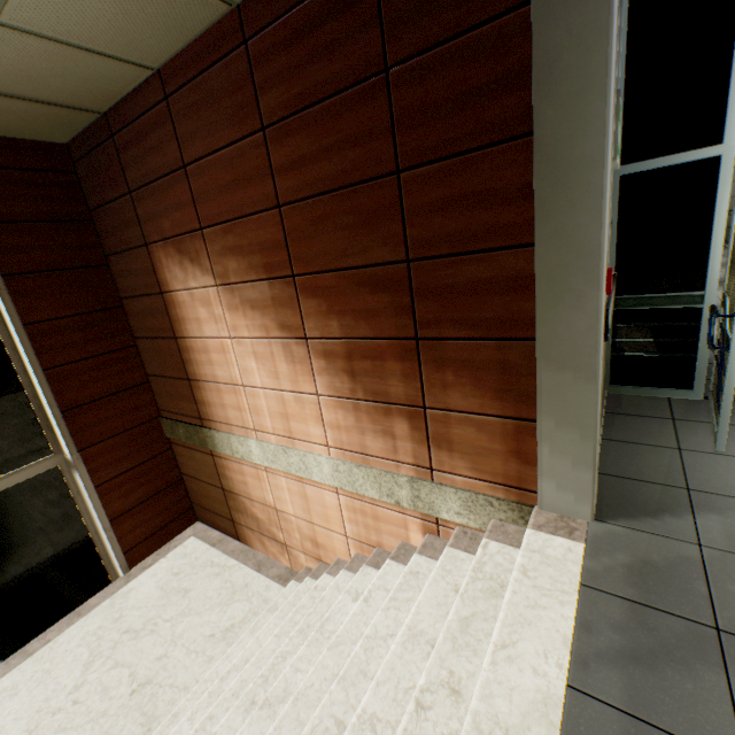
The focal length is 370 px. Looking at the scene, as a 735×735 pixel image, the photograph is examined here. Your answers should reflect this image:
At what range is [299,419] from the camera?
3398mm

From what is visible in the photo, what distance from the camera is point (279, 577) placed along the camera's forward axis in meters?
4.31

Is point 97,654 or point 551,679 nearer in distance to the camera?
point 551,679

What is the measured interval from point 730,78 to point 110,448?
22.2ft

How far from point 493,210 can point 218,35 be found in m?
2.28

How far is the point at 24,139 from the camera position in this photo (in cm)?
376

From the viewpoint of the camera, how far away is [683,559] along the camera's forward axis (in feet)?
6.05

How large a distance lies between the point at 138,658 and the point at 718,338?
6.09m

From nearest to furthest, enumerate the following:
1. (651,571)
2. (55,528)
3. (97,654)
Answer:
(651,571)
(97,654)
(55,528)

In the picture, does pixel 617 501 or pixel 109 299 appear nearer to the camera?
pixel 617 501

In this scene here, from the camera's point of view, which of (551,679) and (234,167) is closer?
(551,679)

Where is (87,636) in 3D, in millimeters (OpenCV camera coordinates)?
(-2996, 2885, 3938)

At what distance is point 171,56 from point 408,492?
3.77m

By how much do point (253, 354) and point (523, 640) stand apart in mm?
2867

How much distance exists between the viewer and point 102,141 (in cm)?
366

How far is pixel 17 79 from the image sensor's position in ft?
8.98

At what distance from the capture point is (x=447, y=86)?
1857 mm

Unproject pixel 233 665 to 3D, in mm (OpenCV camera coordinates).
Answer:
(-1118, 2490, 3070)

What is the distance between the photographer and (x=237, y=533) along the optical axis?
493 cm

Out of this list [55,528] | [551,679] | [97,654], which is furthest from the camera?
[55,528]

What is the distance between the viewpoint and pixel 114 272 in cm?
441

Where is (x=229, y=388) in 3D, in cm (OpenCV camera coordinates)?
(-146, 22, 387)

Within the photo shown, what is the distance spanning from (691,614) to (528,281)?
5.45 ft
